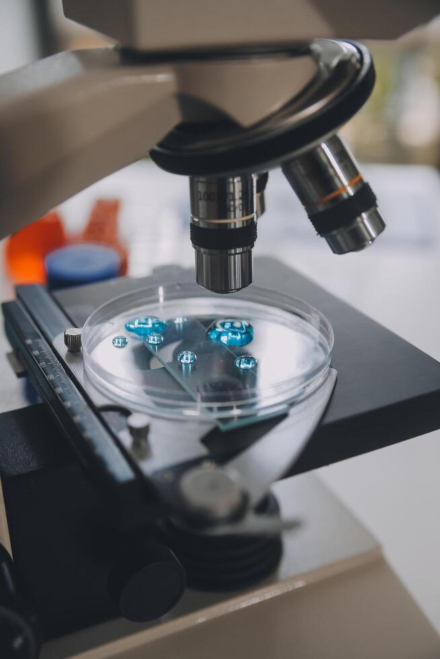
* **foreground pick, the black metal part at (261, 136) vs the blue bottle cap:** The black metal part.
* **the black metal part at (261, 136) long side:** 6.8 cm.
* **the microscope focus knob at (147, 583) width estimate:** 2.6 cm.
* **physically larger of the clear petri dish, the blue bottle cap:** The clear petri dish.
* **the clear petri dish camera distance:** 35.1 cm.
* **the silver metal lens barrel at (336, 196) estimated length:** 3.6 cm.
